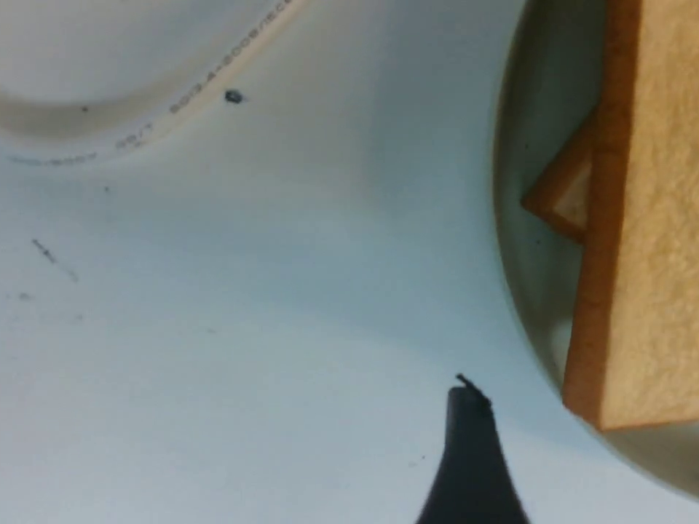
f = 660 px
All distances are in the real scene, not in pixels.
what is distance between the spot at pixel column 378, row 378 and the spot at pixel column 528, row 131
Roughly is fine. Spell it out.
Eight centimetres.
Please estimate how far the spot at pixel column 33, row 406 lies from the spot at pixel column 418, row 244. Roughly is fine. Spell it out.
Eleven centimetres.
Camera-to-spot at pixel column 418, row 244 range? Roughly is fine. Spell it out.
Seventeen centimetres.
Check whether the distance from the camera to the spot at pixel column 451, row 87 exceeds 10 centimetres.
Yes.
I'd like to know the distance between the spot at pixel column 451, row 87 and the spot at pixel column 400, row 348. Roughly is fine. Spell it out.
Seven centimetres.
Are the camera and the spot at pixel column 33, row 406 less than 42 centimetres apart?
Yes.
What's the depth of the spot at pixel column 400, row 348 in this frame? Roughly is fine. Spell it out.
Eighteen centimetres.
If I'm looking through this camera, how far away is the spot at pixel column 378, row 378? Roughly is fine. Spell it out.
Eighteen centimetres.
